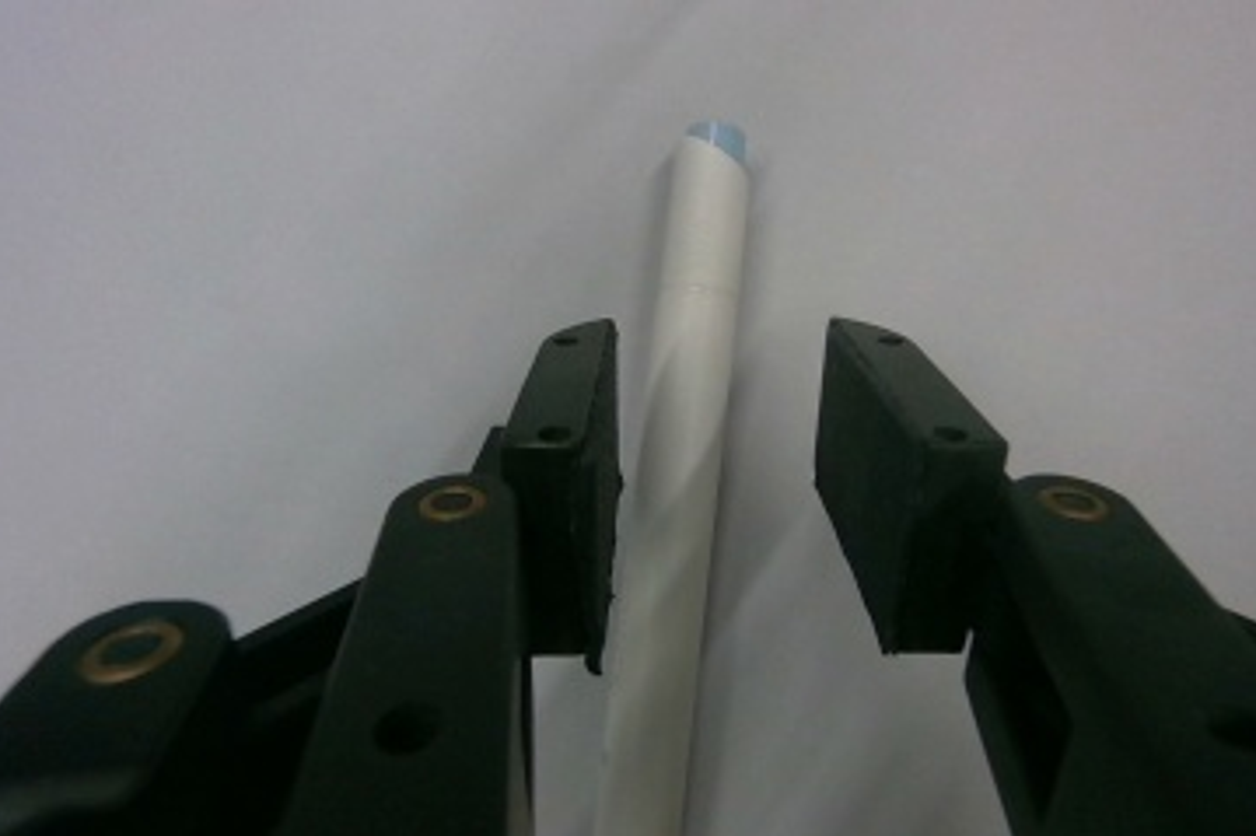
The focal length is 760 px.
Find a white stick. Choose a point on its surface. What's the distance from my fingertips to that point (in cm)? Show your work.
Where the fingertips would meet: at (737, 463), depth ≈ 11.2 cm
White stick: at (669, 533), depth ≈ 11.0 cm
Forward = object depth − fingertip depth = 11.0 − 11.2 = -0.2 cm
Right of the fingertips ≈ -1.0 cm
Down from the fingertips ≈ 1.0 cm
Straight-line distance = √(forward² + right² + down²) = √((-0.2)² + (-1.0)² + 1.0²) = 1.4 cm
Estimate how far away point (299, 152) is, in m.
0.134
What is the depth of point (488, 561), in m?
0.066
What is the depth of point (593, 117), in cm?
13.2
